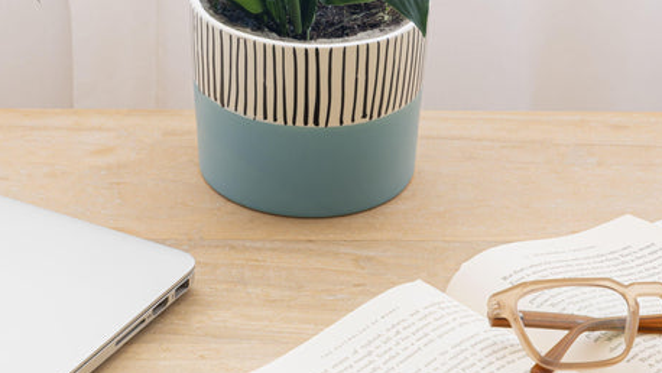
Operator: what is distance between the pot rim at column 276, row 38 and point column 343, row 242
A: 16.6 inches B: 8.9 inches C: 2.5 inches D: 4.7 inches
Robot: D
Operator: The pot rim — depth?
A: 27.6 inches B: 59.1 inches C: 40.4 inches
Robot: C
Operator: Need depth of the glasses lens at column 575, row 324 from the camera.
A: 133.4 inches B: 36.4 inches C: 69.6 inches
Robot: B
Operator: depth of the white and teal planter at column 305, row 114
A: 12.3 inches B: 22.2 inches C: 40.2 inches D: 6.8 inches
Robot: C
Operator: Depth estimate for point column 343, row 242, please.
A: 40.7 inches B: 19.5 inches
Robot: A
